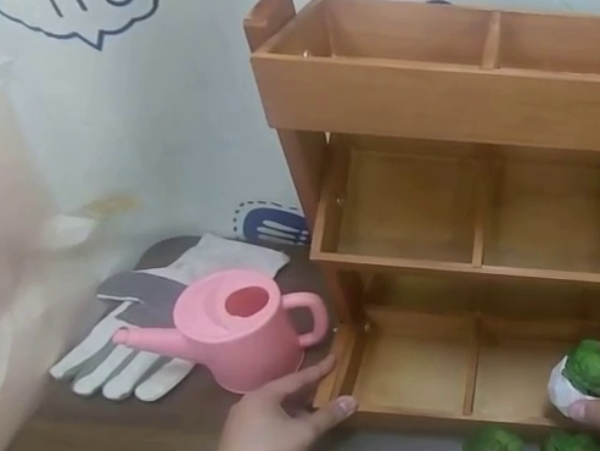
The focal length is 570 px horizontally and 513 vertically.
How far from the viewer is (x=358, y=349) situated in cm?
62.1

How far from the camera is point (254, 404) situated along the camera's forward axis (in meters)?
0.54

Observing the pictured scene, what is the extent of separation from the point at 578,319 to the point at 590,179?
21.8 cm

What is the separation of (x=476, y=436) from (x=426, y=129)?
1.039 feet

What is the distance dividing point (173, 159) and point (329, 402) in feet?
1.08

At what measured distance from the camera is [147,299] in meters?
0.79

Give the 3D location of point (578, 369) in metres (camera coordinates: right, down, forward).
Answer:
(0.228, 0.136, 0.438)

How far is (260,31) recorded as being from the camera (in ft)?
1.23

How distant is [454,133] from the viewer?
342 mm

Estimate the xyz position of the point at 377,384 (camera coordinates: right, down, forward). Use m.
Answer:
(0.081, 0.194, 0.632)

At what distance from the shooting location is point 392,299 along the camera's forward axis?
68.1cm

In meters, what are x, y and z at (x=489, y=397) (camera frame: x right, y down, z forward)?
(0.191, 0.202, 0.570)

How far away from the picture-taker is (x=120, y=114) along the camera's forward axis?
612 mm

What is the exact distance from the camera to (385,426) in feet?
1.83

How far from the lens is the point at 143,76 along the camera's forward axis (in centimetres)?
57.2
